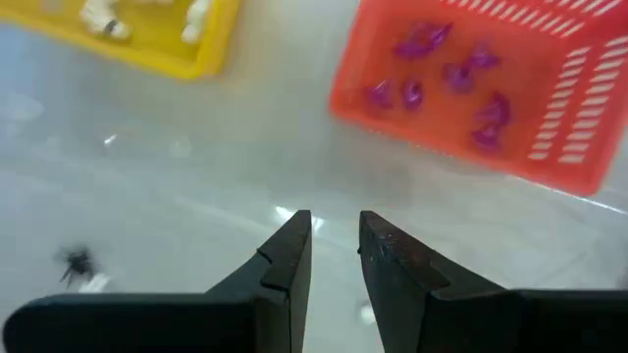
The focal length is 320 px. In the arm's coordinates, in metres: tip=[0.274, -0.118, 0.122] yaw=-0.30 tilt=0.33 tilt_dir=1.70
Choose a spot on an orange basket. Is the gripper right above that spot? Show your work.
Orange basket: pixel (556, 39)
Spot straight below the gripper: (350, 189)
Gap right in the picture ≈ 0.136 m
Gap up in the picture ≈ 0.103 m
Picture right, in the arm's axes = (cos(yaw), sin(yaw)) = (cos(-0.30), sin(-0.30)) = (0.955, -0.296)
Picture up, in the arm's axes = (-sin(yaw), cos(yaw)) = (0.296, 0.955)
Move = gap right × picture right + gap up × picture up = 0.136 × (0.955, -0.296) + 0.103 × (0.296, 0.955) = (0.160, 0.058) m
New position = tip + move = (0.274, -0.118) + (0.160, 0.058) = (0.434, -0.060) m
Distance to move = √(0.160² + 0.058²) = 0.170 m
Lined up (within 0.02 m)? 0.170 ≥ 0.02, so no
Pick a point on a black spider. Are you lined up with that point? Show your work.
Black spider: pixel (77, 258)
Spot straight below the gripper: (350, 189)
Gap right in the picture ≈ -0.216 m
Gap up in the picture ≈ -0.059 m
Picture right, in the arm's axes = (cos(yaw), sin(yaw)) = (cos(-0.30), sin(-0.30)) = (0.955, -0.296)
Picture up, in the arm's axes = (-sin(yaw), cos(yaw)) = (0.296, 0.955)
Move = gap right × picture right + gap up × picture up = -0.216 × (0.955, -0.296) + (-0.059) × (0.296, 0.955) = (-0.224, 0.008) m
New position = tip + move = (0.274, -0.118) + (-0.224, 0.008) = (0.050, -0.110) m
Distance to move = √((-0.224)² + 0.008²) = 0.224 m
Lined up (within 0.02 m)? 0.224 ≥ 0.02, so no
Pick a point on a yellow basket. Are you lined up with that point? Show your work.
Yellow basket: pixel (158, 37)
Spot straight below the gripper: (350, 189)
Gap right in the picture ≈ -0.141 m
Gap up in the picture ≈ 0.111 m
Picture right, in the arm's axes = (cos(yaw), sin(yaw)) = (cos(-0.30), sin(-0.30)) = (0.955, -0.296)
Picture up, in the arm's axes = (-sin(yaw), cos(yaw)) = (0.296, 0.955)
Move = gap right × picture right + gap up × picture up = -0.141 × (0.955, -0.296) + 0.111 × (0.296, 0.955) = (-0.102, 0.148) m
New position = tip + move = (0.274, -0.118) + (-0.102, 0.148) = (0.172, 0.030) m
Distance to move = √((-0.102)² + 0.148²) = 0.180 m
Lined up (within 0.02 m)? 0.180 ≥ 0.02, so no
